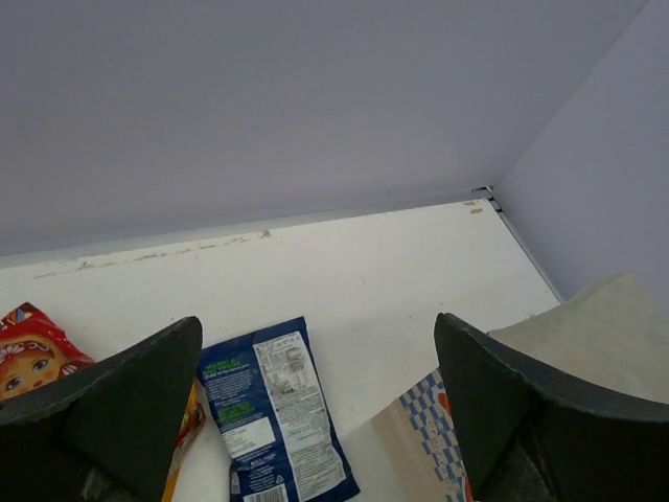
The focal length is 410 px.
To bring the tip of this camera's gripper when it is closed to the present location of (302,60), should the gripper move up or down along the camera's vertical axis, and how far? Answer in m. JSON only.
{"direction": "up", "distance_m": 0.226}

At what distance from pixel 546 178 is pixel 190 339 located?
754 mm

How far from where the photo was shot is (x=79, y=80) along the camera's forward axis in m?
0.351

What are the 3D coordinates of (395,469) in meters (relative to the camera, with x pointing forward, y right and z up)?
(0.446, 0.060, -0.236)

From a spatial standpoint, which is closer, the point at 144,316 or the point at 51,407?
the point at 51,407

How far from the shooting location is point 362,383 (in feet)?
1.661

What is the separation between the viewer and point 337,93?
47.6 cm

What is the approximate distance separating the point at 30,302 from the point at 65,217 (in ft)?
0.336

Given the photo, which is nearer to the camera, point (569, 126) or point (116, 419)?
point (116, 419)

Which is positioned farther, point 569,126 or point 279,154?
point 569,126

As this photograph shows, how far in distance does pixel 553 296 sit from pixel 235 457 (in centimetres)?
56.7

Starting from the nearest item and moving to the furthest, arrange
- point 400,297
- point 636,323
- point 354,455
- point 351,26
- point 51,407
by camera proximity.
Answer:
point 51,407, point 636,323, point 351,26, point 354,455, point 400,297

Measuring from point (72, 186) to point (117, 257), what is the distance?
0.105 m

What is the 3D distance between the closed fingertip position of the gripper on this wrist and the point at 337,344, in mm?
388

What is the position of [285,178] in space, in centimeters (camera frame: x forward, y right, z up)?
(56.7, -7.7, 10.6)

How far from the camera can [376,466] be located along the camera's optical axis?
1.491 ft

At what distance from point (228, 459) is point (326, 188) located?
1.261ft

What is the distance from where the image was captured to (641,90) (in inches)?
23.02

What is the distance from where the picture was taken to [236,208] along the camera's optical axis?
578 mm

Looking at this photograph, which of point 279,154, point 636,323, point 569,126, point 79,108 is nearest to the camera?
point 636,323

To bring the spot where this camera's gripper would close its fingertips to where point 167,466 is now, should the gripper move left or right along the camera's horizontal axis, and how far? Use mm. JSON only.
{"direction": "left", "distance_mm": 42}

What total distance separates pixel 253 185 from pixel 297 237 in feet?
0.333

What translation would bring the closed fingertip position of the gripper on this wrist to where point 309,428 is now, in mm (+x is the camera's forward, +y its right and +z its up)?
(270, -24, -154)

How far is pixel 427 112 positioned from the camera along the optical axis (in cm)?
56.5

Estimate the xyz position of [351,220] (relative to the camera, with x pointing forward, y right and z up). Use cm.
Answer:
(65.5, 1.7, 5.5)

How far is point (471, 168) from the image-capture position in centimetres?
74.4

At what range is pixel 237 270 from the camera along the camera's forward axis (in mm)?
546
